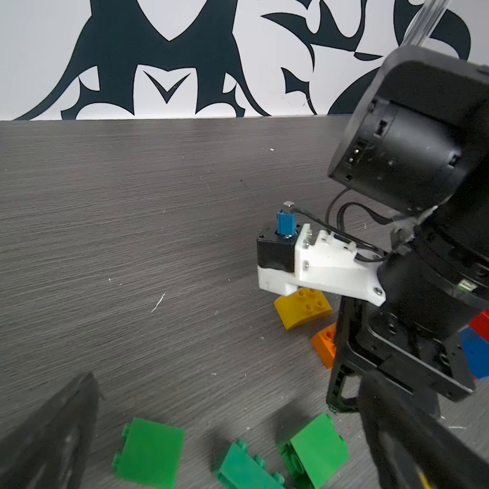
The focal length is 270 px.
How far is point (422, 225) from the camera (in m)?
0.161
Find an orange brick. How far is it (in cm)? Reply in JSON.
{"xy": [323, 338], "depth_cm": 28.5}
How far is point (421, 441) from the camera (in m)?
0.067
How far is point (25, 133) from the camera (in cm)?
40.7
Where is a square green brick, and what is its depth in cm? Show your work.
Pixel: (147, 461)
Opposite edges: (123, 447), (179, 461)
Apparent size = sqrt((179 - 123)^2 + (461 - 447)^2) = 58 px
True size ≈ 3.9 cm
Depth = focal length * true size / apparent size = 270 * 3.9 / 58 = 18.2 cm
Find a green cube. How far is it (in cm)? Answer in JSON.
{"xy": [312, 452], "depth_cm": 20.7}
